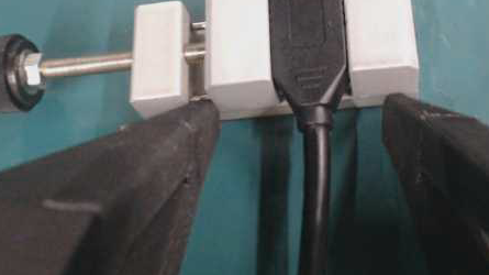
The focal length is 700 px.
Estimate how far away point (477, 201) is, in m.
0.110
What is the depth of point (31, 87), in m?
0.171
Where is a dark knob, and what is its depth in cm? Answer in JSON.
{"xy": [6, 73], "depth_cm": 16.4}
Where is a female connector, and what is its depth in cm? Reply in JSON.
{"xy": [309, 43], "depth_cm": 14.9}
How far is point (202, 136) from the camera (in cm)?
14.6
